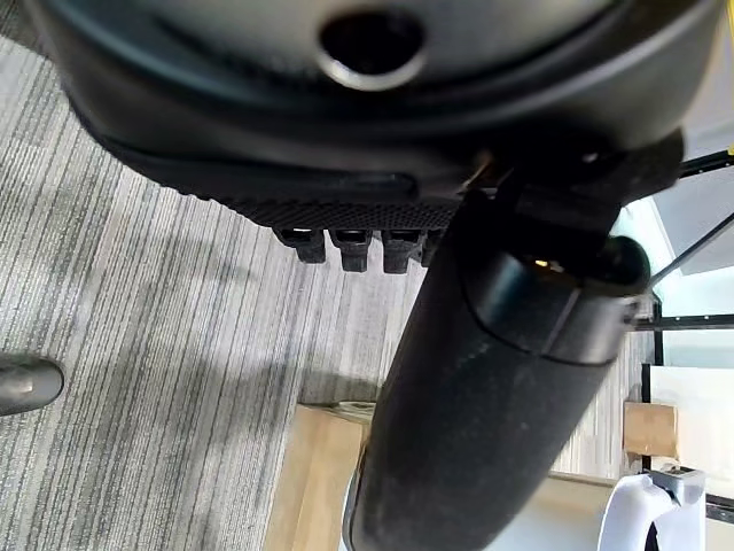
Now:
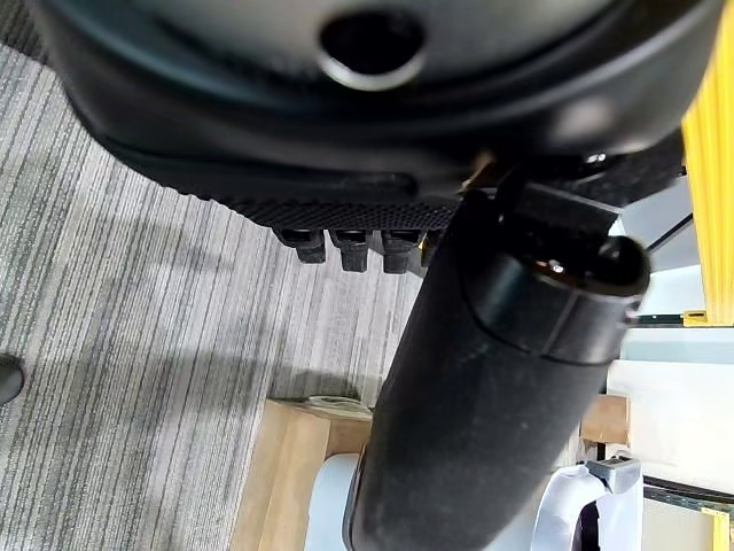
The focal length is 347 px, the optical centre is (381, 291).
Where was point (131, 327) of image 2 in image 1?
[166, 331]
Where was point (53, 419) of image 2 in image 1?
[91, 421]
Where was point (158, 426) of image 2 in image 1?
[192, 430]
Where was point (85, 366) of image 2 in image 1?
[122, 369]
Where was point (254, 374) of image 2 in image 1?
[284, 379]
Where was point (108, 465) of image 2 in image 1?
[143, 468]
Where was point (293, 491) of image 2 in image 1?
[324, 499]
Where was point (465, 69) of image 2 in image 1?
on the gripper
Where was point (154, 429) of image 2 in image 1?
[187, 433]
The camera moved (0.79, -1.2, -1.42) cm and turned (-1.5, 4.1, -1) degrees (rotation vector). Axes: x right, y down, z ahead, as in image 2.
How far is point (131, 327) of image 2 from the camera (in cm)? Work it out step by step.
Same point in image 1: (166, 331)
Lens distortion: small
Without the rotation = (166, 331) rotated by (1.5, -4.1, 1) degrees = (130, 319)
Parallax in y = 319 − 327 = -8 px, too small to triangulate
Depth ≈ 48.1 cm
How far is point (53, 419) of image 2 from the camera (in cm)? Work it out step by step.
Same point in image 1: (91, 421)
Lens distortion: small
Without the rotation = (91, 421) rotated by (1.5, -4.1, 1) degrees = (47, 413)
Parallax in x = 47 − 53 = -6 px, too small to triangulate
Depth ≈ 42.9 cm
